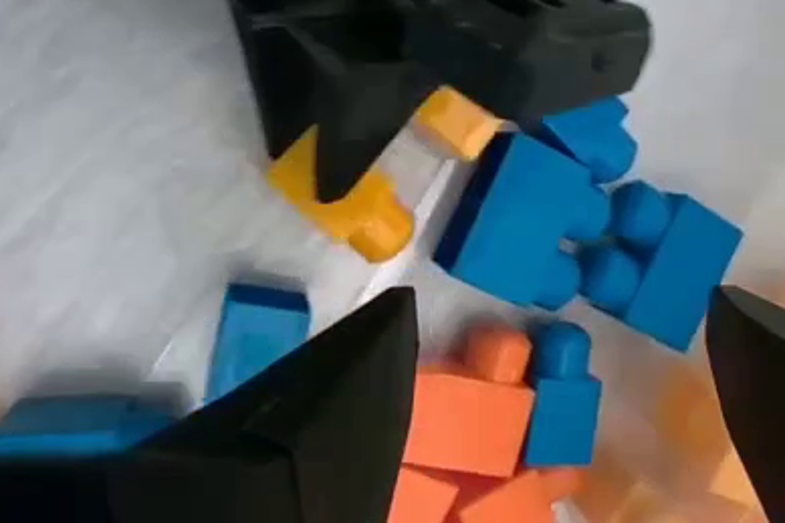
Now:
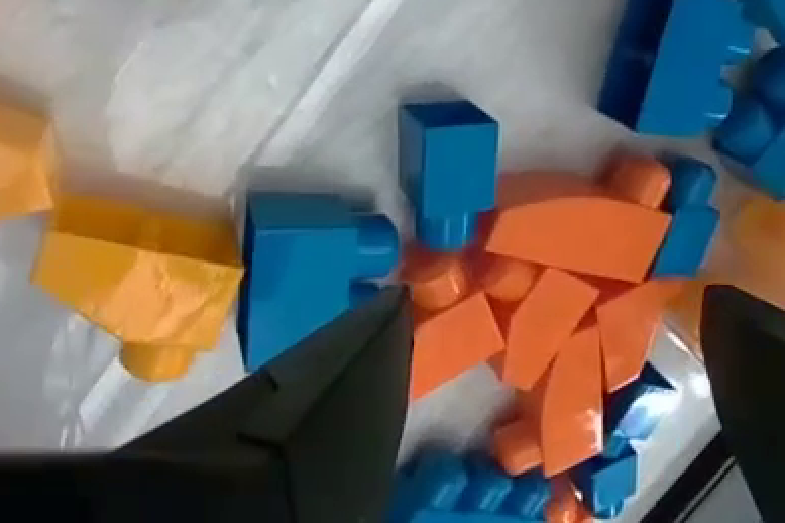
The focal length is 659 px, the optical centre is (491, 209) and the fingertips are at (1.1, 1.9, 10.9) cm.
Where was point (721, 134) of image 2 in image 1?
[587, 288]
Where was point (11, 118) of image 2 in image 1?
out of view
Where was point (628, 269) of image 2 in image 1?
[490, 461]
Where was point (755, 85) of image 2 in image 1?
[614, 229]
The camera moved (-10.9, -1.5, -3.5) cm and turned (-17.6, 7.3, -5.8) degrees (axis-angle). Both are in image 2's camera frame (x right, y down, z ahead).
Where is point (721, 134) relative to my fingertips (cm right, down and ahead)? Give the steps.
Match in image 1: (587, 288)
Lens distortion: small
Without the rotation = (587, 288) rotated by (17.6, -7.3, 5.8) degrees = (504, 89)
Disparity in x = 504 − 721 = -217 px
Pixels from centre = 504 − 491 = 13 px
Depth = (focal length × move right − pixels from centre × move ahead) ÷ disparity = (659 × (-10.9) − 13 × (-3.5)) ÷ (-217) = (-7183.1 − (-45.5)) ÷ (-217) = -7137.6 ÷ (-217) = 32.9 cm
Right of the camera = (x − centre x) × depth ÷ focal length = (721 − 491) × 32.9 ÷ 659 = 11.5 cm
Down from the camera = (y − centre y) × depth ÷ focal length = (134 − 209) × 32.9 ÷ 659 = -3.7 cm
From the fingertips = (right, down, depth) − fingertips = (11.5, -3.7, 32.9) − (1.1, 1.9, 10.9) = (10.4, -5.6, 22.0) cm
If I closed now, would that point be between the fingertips? no
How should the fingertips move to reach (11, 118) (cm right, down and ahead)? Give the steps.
Match in image 1: out of view, so can't triangulate
Depth by eye ≈ 20.5 cm
Right of the camera ≈ -15.2 cm
Down from the camera ≈ -2.9 cm
From the fingertips = (right, down, depth) − fingertips = (-15.2, -2.9, 20.5) − (1.1, 1.9, 10.9) = (-16.3, -4.8, 9.6) cm
If I closed now, would that point be between the fingertips? no
